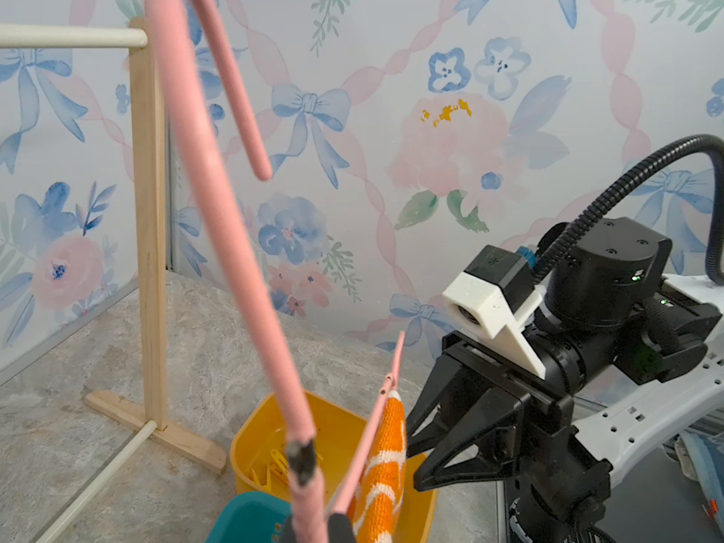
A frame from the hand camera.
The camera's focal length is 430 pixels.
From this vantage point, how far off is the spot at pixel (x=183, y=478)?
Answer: Maybe 505 millimetres.
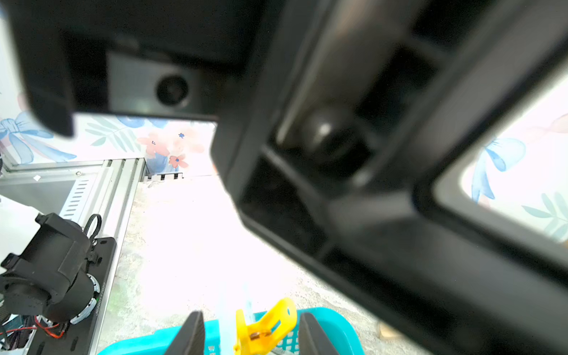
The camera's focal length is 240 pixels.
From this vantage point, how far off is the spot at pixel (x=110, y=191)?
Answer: Maybe 468 millimetres.
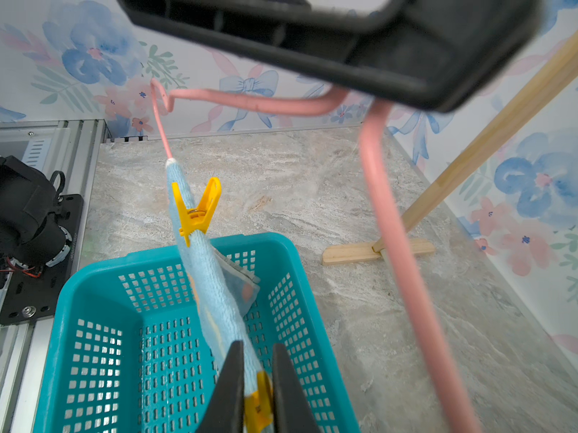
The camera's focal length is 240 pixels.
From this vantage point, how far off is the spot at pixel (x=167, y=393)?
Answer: Maybe 287 millimetres.
